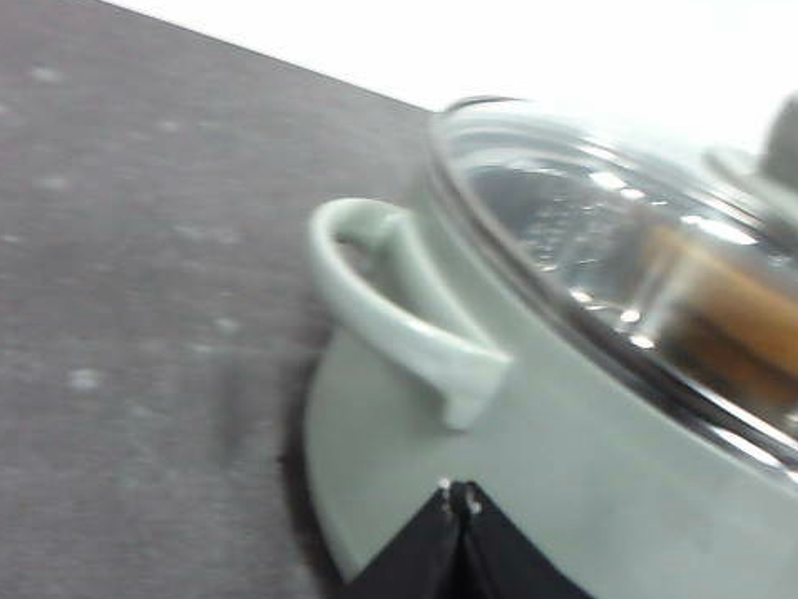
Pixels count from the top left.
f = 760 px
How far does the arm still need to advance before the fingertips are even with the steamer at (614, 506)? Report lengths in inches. 1.4
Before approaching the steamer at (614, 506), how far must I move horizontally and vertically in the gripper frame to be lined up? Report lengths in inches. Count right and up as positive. [+1.4, -0.9]
